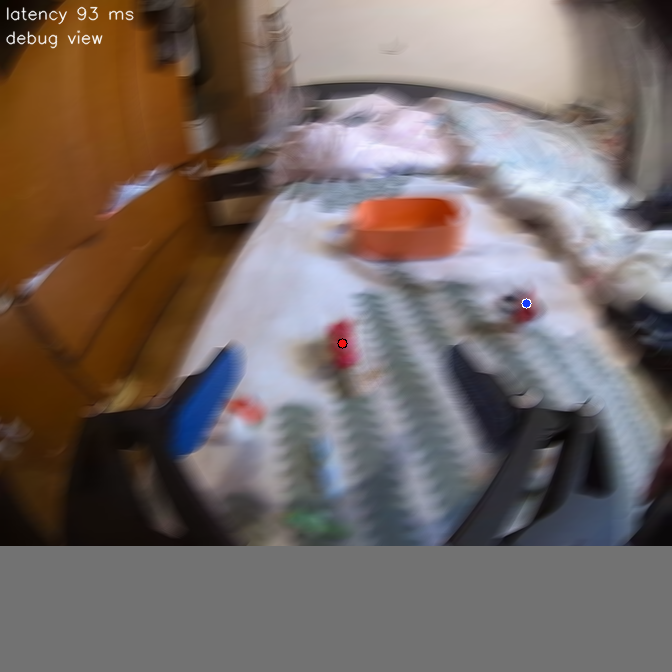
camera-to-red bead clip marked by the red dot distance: 26.0 cm
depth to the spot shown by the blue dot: 26.8 cm
